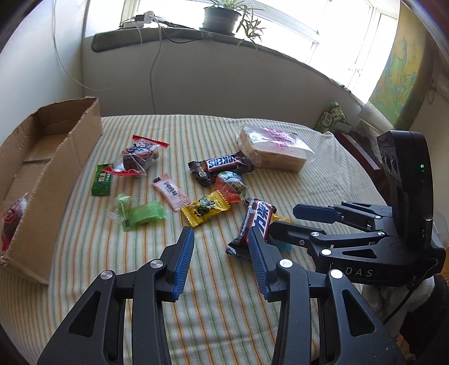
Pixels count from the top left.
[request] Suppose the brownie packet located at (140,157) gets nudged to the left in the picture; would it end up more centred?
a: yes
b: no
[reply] b: no
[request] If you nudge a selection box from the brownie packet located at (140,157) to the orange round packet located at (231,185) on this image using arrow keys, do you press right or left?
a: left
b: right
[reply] b: right
